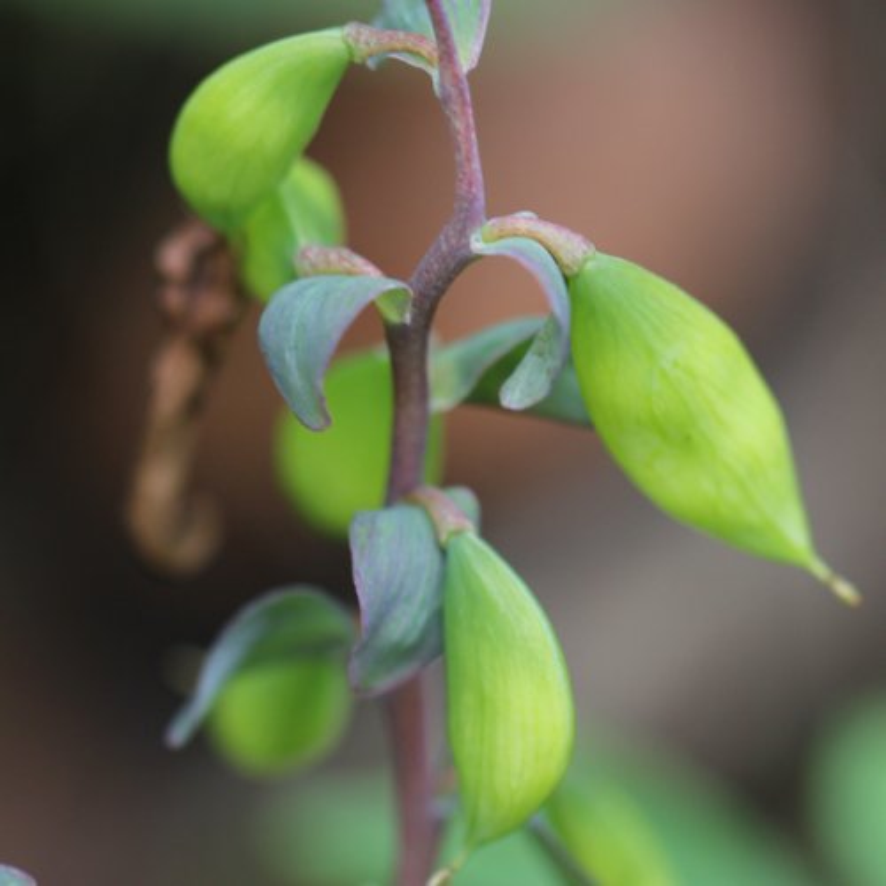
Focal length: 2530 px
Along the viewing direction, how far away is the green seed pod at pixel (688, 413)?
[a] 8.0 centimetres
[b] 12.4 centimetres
[b]
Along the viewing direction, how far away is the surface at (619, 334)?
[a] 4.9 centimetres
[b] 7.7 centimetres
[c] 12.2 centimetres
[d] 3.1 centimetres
[c]
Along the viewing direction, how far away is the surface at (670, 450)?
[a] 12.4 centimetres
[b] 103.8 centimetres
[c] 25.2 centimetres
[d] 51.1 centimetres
[a]
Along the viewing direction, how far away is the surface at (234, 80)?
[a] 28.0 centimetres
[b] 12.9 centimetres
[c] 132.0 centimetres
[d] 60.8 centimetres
[b]
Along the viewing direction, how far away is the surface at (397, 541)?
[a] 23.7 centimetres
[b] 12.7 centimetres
[b]
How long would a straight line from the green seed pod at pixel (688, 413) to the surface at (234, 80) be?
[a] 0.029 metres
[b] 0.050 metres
[a]
